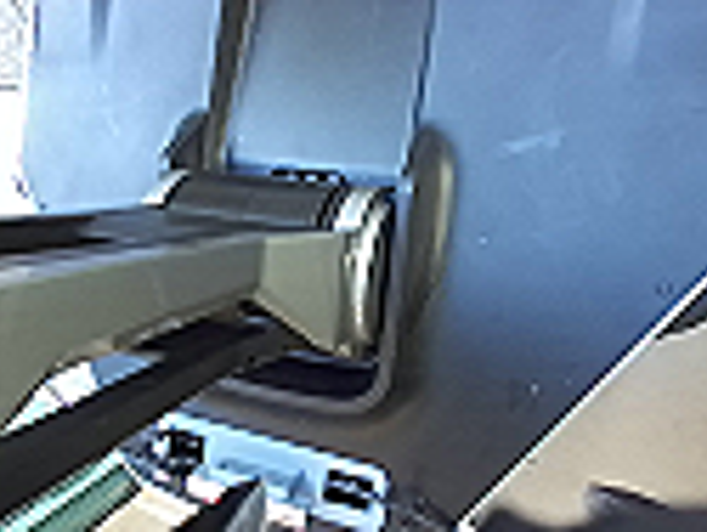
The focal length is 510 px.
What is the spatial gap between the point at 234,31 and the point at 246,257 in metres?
0.329

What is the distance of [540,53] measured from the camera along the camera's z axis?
365 millimetres

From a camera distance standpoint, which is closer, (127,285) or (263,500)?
(263,500)

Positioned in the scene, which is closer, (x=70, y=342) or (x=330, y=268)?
(x=70, y=342)

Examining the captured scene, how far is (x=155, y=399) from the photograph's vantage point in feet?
0.632

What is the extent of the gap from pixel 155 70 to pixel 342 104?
0.189 m

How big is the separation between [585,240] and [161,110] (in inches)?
15.33

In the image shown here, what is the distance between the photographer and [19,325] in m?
0.134

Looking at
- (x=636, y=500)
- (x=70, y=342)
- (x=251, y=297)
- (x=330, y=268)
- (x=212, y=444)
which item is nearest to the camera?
(x=636, y=500)

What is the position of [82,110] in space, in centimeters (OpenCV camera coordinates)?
(-27.0, -15.5, 50.9)

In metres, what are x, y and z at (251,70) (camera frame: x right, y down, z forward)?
(-0.094, -0.180, 0.471)

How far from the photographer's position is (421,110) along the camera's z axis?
0.388m

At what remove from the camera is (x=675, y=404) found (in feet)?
1.950

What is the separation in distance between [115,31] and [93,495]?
765mm

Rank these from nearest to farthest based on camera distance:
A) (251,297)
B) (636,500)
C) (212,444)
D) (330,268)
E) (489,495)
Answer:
(636,500), (251,297), (330,268), (489,495), (212,444)

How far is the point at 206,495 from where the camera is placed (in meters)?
0.474

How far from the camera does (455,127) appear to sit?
1.259ft

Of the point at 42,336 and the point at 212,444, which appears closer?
the point at 42,336

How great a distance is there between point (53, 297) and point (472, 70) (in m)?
0.329

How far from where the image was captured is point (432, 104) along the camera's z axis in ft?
1.262

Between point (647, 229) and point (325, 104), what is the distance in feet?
0.879

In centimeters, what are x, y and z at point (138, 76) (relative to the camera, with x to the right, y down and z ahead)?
(-20.4, -18.1, 48.6)

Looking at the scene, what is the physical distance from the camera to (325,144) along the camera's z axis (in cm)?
43.3
